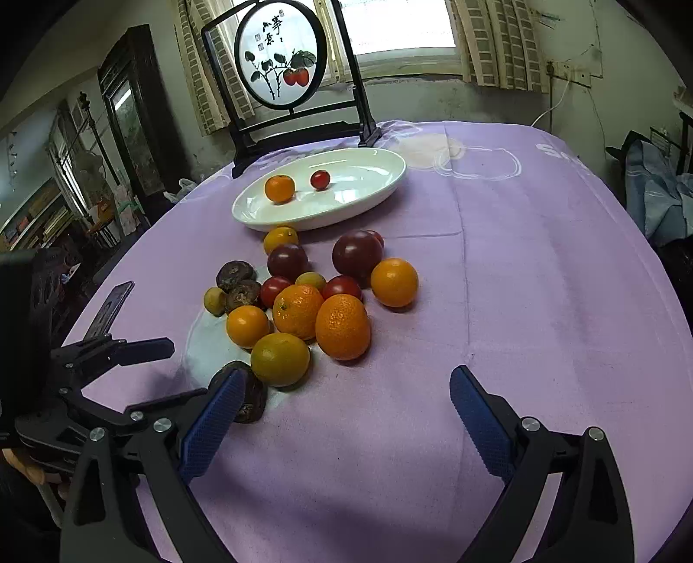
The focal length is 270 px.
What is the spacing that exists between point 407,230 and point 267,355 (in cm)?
19.6

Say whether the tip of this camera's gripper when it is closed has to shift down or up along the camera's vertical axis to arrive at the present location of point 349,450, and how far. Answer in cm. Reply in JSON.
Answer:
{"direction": "down", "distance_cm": 5.7}

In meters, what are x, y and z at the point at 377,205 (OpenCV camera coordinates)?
(0.037, -0.114, 0.325)

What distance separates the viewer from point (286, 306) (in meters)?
0.193

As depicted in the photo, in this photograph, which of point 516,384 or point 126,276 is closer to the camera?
point 516,384

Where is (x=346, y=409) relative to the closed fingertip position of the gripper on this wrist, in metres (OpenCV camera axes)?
(-0.002, 0.038, 0.032)

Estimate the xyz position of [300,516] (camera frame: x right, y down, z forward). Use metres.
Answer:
(-0.028, 0.131, 0.116)

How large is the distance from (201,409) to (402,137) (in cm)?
57.8

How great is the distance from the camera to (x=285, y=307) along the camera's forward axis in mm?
193

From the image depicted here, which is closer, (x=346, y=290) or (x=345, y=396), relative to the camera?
(x=345, y=396)

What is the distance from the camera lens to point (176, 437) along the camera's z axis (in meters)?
0.062

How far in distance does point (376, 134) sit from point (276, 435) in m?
0.605

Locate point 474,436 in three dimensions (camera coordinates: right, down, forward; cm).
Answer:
(4.9, 5.5, 8.4)

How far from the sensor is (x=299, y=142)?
1.850 feet

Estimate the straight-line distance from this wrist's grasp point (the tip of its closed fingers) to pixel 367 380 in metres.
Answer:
0.049

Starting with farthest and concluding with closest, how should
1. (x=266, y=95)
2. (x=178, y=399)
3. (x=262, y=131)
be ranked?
(x=262, y=131) > (x=266, y=95) > (x=178, y=399)

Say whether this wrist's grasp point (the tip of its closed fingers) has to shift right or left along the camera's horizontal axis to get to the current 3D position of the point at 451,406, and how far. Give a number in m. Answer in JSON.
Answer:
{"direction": "right", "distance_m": 0.063}

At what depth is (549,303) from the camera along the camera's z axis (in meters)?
0.171

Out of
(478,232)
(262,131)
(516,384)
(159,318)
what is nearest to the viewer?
(516,384)

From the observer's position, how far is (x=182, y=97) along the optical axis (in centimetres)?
104.4

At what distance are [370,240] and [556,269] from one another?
0.580 feet

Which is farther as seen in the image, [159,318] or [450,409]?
[159,318]

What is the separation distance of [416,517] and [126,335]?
0.386 meters

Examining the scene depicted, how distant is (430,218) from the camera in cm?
28.4

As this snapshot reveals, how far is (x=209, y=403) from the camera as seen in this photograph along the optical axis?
8.0 centimetres

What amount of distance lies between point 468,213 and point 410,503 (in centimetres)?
28.4

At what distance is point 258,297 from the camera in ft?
0.761
